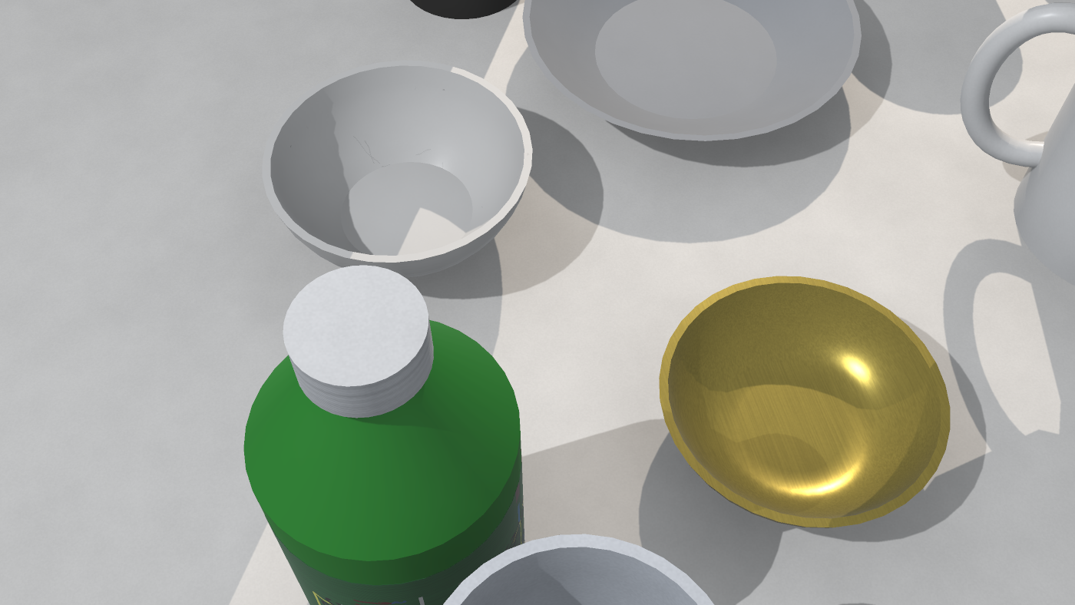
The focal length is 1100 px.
Q: What is the depth separation between the bottle @ (384, 446) and the bowl @ (804, 401), the farther of the two? Roughly is fine.
A: 15cm
Q: Can you tell if the point at (625, 34) is closer to the camera than the point at (617, 567)?
A: nope
Q: Tell me the distance between the camera and the point at (928, 345). Roughly is fine.
A: 40cm
Q: By what amount is the point at (1050, 211) deeper than the point at (633, 573)? Roughly is fine.
A: 17cm
Q: I want to know how far the point at (919, 246) is from the camera. Roughly is fine.
A: 43cm
Q: Depth to the point at (332, 490), please. Roughly is fine.
A: 24cm
